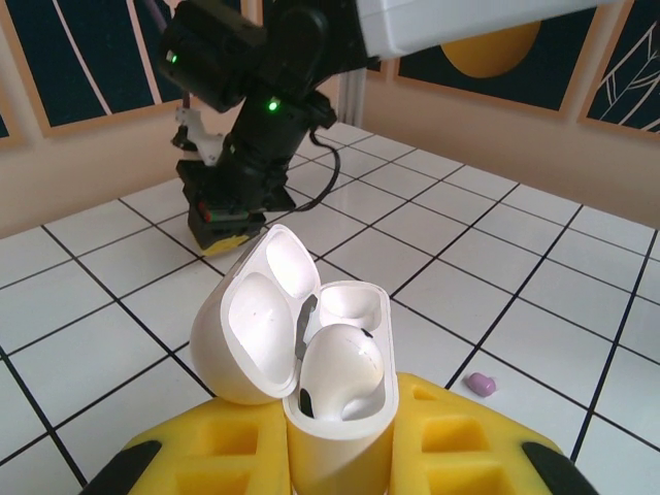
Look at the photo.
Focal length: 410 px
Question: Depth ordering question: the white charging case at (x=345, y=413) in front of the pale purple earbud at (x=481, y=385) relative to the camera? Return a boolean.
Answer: True

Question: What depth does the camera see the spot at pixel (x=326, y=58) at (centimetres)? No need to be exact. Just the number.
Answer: 27

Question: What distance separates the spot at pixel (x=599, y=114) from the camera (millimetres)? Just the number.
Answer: 628

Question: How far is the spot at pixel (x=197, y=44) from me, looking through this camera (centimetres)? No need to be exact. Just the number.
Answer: 30

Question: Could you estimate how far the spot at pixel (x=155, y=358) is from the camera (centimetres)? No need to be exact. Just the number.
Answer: 36

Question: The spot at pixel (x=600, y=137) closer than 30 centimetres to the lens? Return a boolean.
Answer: False

